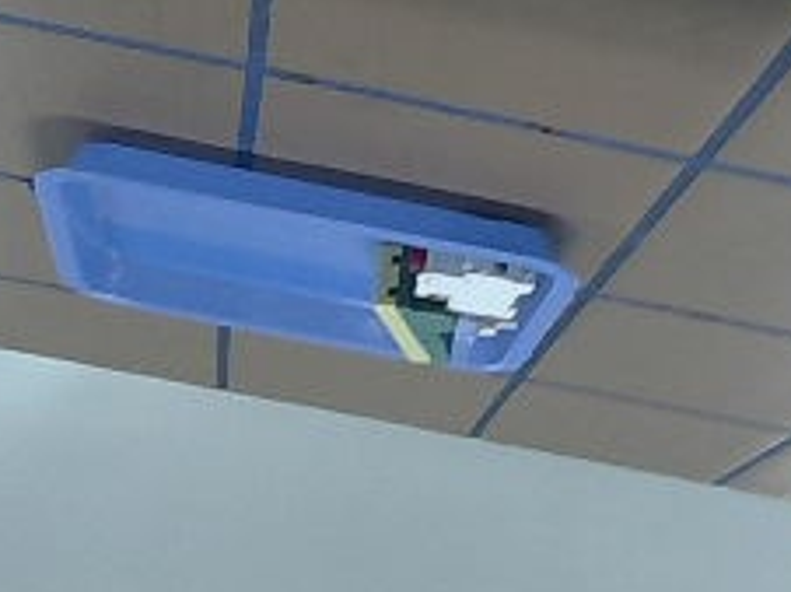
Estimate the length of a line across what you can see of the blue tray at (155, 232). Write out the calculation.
True size ~ 33.0 cm
Edges: (45, 211), (561, 308)
Size in the image = sqrt((561 - 45)**2 + (308 - 211)**2) = 525 px
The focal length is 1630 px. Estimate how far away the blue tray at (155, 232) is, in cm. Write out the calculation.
Depth = focal length * true size / size in the image = 1630 * 33.0 / 525 = 102.5 cm
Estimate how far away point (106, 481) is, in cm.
243.7
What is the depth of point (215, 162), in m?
0.966
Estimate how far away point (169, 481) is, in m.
2.445
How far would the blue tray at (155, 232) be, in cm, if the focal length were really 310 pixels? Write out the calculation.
Depth = focal length * true size / size in the image = 310 * 33.0 / 525 = 19.5 cm
